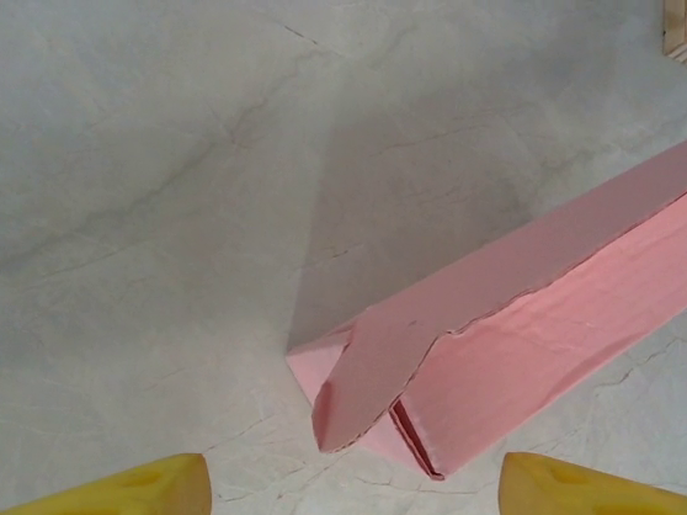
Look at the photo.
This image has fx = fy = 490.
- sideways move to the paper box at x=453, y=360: 26mm to the right
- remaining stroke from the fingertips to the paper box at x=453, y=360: 38mm
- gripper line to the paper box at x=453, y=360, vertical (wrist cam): 2mm up
